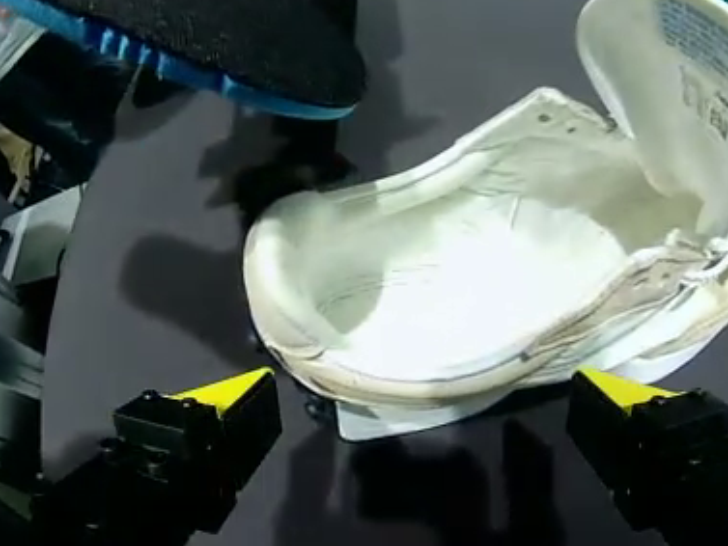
the point at (452, 14) camera depth:
34.2 cm.
measured depth of the point at (375, 217):
16.0 cm.
the point at (364, 174) depth (from camera):
26.9 cm.
the point at (414, 45) distance from viewpoint:
32.7 cm.
the point at (331, 176) depth:
27.4 cm.
estimated 3D distance, the point at (539, 51) to the point at (414, 45):
11.4 cm.
distance from camera to the point at (141, 147):
34.3 cm.
the point at (539, 51) observed depth:
29.4 cm.
